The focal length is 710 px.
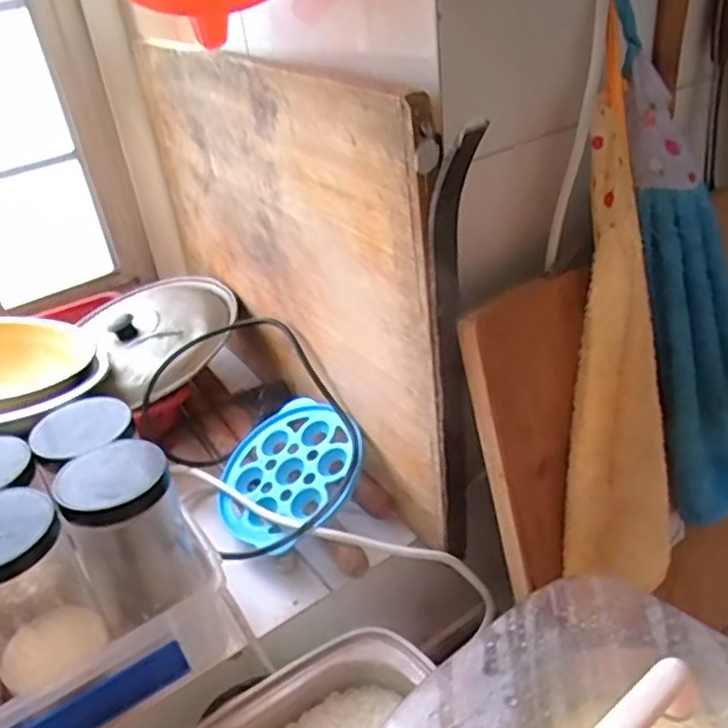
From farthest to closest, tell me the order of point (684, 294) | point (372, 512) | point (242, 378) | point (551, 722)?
point (242, 378), point (372, 512), point (684, 294), point (551, 722)

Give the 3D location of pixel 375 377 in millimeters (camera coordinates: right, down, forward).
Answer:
(10, 11, 595)

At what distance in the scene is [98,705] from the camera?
48.7 cm

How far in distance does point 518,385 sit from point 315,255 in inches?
8.26

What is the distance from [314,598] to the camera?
604 mm

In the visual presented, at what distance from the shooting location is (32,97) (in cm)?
82.6

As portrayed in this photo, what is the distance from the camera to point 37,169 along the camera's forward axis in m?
0.86

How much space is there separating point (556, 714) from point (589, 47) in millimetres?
403

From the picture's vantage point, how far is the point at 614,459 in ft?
1.79

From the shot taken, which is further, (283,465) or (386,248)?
(283,465)

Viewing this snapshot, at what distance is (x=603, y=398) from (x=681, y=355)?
106mm

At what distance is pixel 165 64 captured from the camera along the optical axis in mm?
732

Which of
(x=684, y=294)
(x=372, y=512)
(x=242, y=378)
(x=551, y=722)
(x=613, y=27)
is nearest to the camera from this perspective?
(x=551, y=722)

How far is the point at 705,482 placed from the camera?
2.004 feet

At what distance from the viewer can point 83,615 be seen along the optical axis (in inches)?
19.87

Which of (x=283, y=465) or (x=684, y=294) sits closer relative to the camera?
(x=684, y=294)

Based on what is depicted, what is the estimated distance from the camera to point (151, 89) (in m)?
0.80

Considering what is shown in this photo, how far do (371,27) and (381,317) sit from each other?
0.21 metres

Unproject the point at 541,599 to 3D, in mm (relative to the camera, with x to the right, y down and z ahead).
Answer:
(111, 148, 444)

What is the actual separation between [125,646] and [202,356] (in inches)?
12.92

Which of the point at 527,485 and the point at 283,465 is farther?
the point at 283,465

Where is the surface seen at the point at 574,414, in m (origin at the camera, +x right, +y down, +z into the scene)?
(0.162, 0.039, 0.546)

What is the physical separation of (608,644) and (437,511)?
20.3 cm
